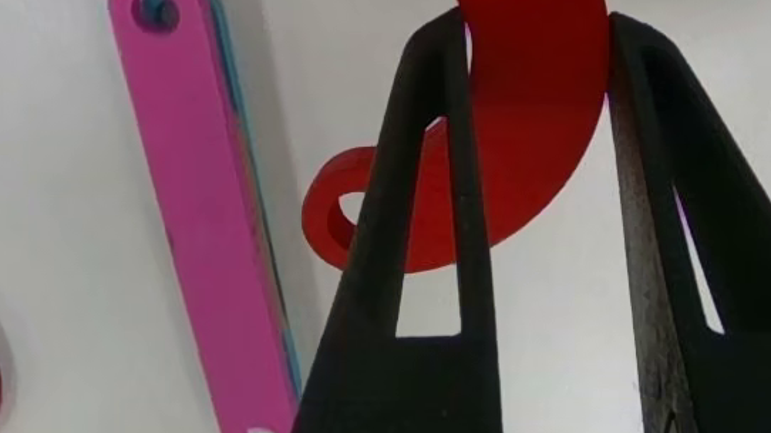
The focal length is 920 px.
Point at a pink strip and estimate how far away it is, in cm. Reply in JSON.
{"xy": [177, 73], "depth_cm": 18.6}
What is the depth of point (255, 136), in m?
0.202
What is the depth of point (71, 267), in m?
0.221
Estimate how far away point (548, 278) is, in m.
0.211
